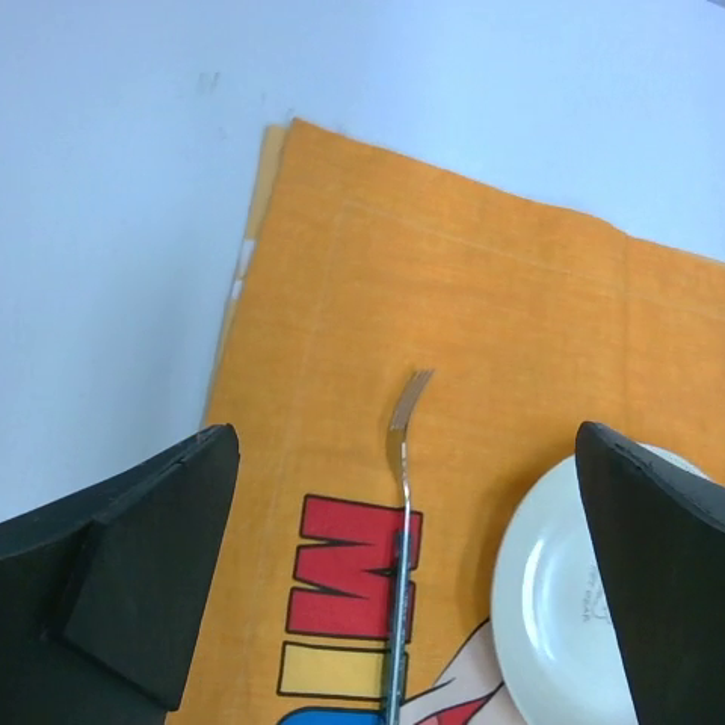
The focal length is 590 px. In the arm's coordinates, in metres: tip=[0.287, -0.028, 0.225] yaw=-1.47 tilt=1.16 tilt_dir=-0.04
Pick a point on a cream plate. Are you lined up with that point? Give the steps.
Cream plate: pixel (559, 656)
Where the gripper would land, going straight down: (297, 486)
Offset right in the picture ≈ 0.166 m
Offset up in the picture ≈ -0.100 m
Picture right, in the arm's axes = (cos(yaw), sin(yaw)) = (cos(-1.47), sin(-1.47)) = (0.101, -0.995)
Picture up, in the arm's axes = (-sin(yaw), cos(yaw)) = (0.995, 0.101)
Move = offset right * picture right + offset up * picture up = 0.166 * (0.101, -0.995) + (-0.100) * (0.995, 0.101) = (-0.083, -0.175) m
Target = tip + move = (0.287, -0.028) + (-0.083, -0.175) = (0.204, -0.203) m
Length of the move = sqrt((-0.083)^2 + (-0.175)^2) = 0.194 m
Lined up (within 0.02 m)? 0.194 >= 0.02, so no
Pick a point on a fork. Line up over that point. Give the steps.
Fork: pixel (417, 381)
Where the gripper would land, going straight down: (297, 486)
Offset right in the picture ≈ 0.072 m
Offset up in the picture ≈ 0.067 m
Picture right, in the arm's axes = (cos(yaw), sin(yaw)) = (cos(-1.47), sin(-1.47)) = (0.101, -0.995)
Picture up, in the arm's axes = (-sin(yaw), cos(yaw)) = (0.995, 0.101)
Move = offset right * picture right + offset up * picture up = 0.072 * (0.101, -0.995) + 0.067 * (0.995, 0.101) = (0.074, -0.065) m
Target = tip + move = (0.287, -0.028) + (0.074, -0.065) = (0.361, -0.093) m
Length of the move = sqrt(0.074^2 + (-0.065)^2) = 0.098 m
Lined up before moving (within 0.02 m)? 0.098 >= 0.02, so no
